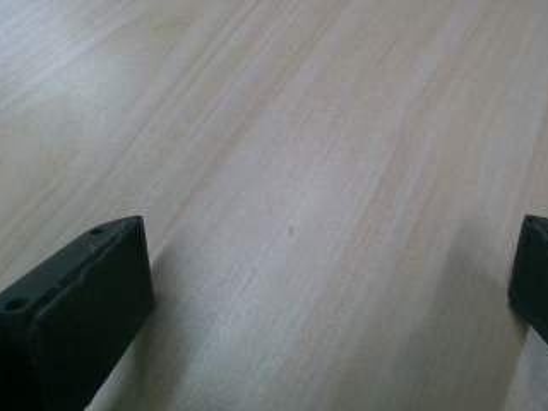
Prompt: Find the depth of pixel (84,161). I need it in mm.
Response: 119 millimeters

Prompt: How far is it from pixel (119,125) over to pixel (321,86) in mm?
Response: 70 millimeters

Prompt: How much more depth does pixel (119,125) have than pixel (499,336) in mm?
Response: 35 millimeters

